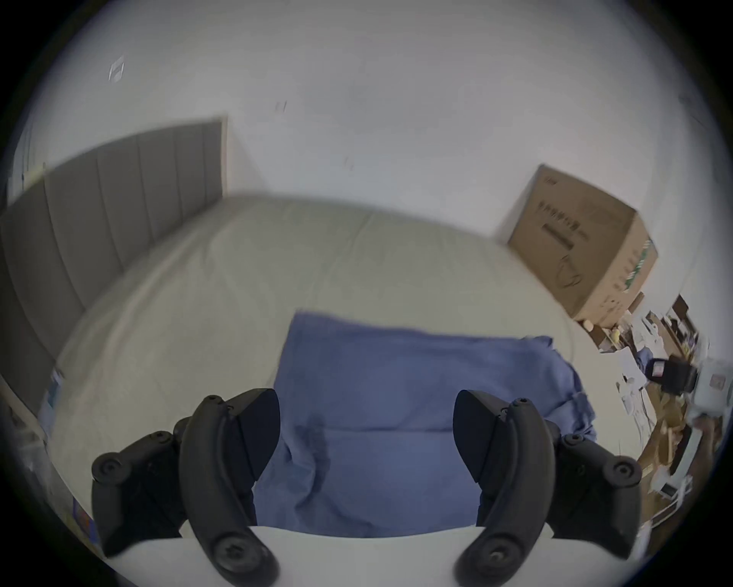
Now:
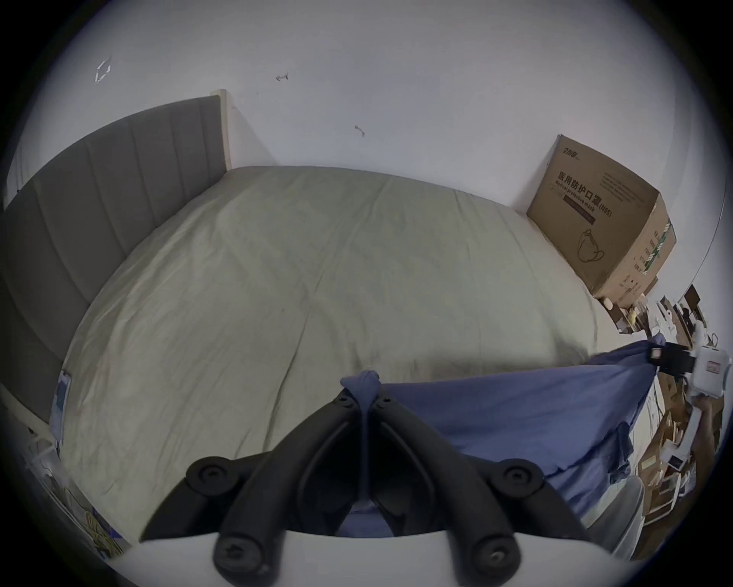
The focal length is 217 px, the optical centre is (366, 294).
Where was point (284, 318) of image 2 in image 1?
[268, 340]
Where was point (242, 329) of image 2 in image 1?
[230, 347]
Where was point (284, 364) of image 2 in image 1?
[266, 381]
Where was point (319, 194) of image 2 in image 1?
[307, 225]
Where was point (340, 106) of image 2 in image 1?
[332, 140]
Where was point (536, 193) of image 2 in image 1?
[517, 223]
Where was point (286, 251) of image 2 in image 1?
[273, 279]
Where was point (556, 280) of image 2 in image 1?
[533, 306]
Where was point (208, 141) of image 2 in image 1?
[207, 165]
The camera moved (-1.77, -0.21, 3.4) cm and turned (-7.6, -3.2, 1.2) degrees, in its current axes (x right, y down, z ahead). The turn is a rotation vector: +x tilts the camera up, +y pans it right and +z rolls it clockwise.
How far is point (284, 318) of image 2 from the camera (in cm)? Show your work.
In image 1: (268, 340)
Lens distortion: too large to triangulate
Estimated depth ≈ 28.9 cm
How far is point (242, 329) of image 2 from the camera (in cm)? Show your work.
In image 1: (230, 347)
Lens distortion: too large to triangulate
Estimated depth ≈ 26.6 cm
